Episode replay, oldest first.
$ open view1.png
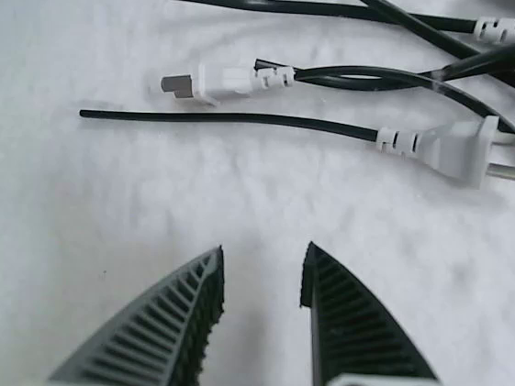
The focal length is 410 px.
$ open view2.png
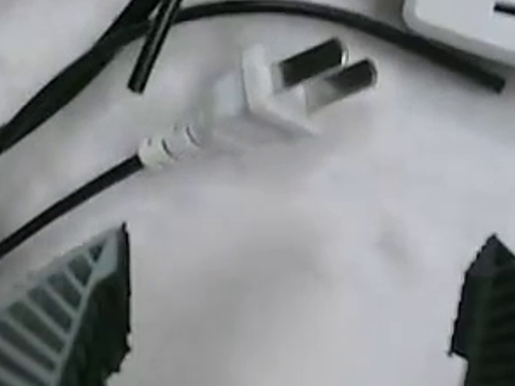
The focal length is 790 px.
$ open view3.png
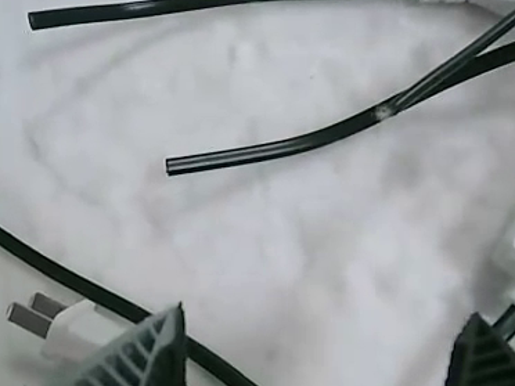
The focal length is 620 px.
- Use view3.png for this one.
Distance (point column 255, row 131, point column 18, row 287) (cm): 9.3
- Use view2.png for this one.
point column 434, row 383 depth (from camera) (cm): 17.9
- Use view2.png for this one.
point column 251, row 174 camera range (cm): 17.6
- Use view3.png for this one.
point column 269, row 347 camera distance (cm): 17.8
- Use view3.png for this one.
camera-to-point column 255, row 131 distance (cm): 19.8
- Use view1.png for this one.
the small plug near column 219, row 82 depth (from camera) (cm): 16.8
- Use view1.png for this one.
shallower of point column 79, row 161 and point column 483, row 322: point column 483, row 322
